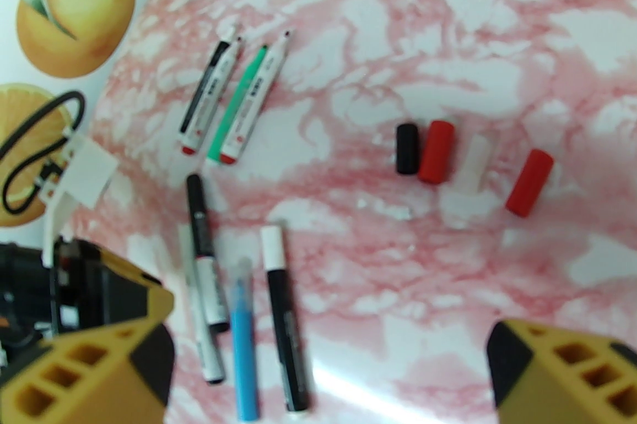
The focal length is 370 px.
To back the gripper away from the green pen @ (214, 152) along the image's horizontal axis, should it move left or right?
right
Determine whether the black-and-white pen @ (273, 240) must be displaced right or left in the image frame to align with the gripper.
right
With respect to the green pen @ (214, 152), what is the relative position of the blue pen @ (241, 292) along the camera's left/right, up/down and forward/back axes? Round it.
1 inch to the right, then 4 inches down, then 2 inches back
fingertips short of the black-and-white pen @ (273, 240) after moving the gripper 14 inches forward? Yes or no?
no
